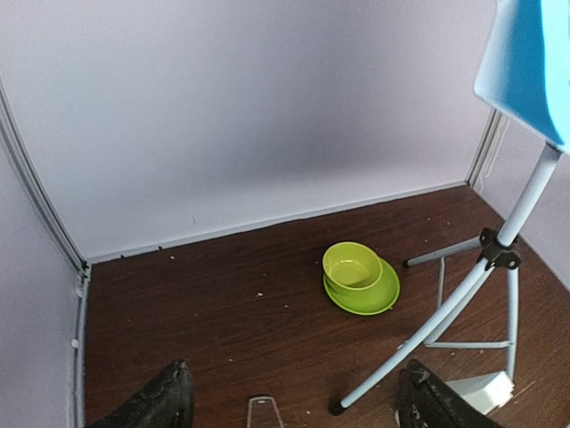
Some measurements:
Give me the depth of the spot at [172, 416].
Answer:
7.7 centimetres
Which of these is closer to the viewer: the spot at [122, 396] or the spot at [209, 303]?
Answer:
the spot at [122, 396]
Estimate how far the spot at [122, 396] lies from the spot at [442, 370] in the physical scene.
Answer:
54.7 centimetres
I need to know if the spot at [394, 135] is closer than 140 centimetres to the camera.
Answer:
yes
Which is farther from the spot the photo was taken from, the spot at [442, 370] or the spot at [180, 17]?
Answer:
the spot at [442, 370]
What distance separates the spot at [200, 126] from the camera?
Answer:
52.2 centimetres
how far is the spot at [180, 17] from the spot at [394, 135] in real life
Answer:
53.9 centimetres
